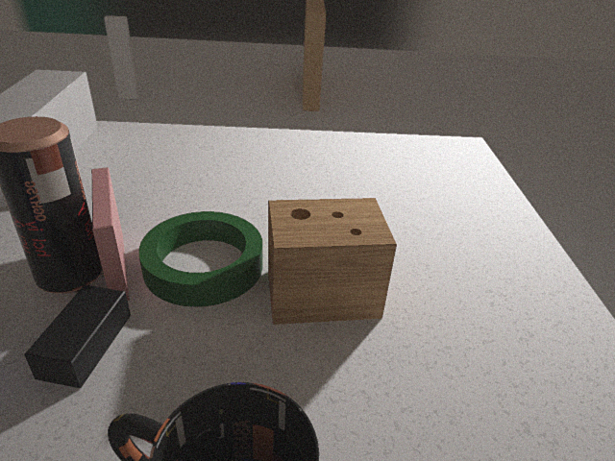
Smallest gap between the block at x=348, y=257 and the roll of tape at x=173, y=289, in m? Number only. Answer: 0.005
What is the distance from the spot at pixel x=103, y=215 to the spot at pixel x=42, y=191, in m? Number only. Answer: 0.043
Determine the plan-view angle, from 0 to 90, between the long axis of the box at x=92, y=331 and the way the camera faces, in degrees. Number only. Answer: 8
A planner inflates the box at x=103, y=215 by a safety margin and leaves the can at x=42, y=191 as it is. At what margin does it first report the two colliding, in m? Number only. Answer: 0.005
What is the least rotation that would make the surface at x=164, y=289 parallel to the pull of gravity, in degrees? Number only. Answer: 0
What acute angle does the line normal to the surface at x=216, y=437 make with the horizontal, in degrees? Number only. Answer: 1
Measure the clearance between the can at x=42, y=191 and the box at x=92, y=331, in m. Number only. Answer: 0.024
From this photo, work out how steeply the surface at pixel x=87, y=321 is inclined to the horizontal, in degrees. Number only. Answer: 0
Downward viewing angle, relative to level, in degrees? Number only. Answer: 35
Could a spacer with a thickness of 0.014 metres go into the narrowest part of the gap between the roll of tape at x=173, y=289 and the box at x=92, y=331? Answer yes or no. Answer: yes
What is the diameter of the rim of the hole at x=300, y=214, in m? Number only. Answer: 0.016
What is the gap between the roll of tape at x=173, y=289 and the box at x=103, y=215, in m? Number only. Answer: 0.013
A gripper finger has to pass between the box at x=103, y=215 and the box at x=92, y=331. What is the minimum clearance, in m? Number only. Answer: 0.008
